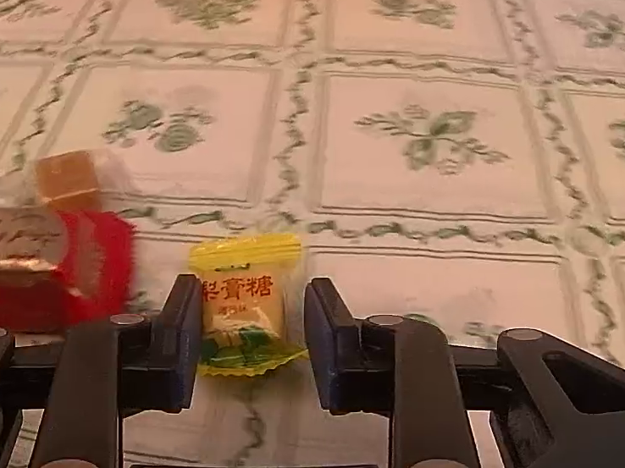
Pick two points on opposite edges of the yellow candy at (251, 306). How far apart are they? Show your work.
Actual span ≈ 3.4 cm
Edges: (244, 236), (258, 376)
Span in the image = √((258 - 244)² + (376 - 236)²) = 141 px
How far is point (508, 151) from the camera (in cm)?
21.9
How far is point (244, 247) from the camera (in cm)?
15.4
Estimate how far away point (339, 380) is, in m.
0.094
